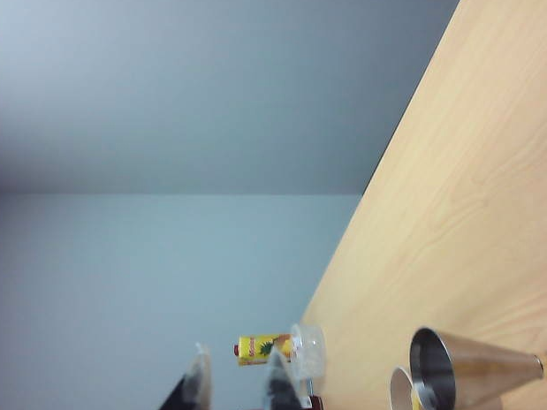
Looking at this photo, what's the depth of the spot at pixel <185, 322>, in meters?

2.33 m

Determine whether the spot at pixel <379, 101> is located at a distance greater than 4 m from the camera. True or false?

False

how far the spot at pixel <263, 201> from the spot at pixel <350, 140>
Give it in meters.

0.78 m

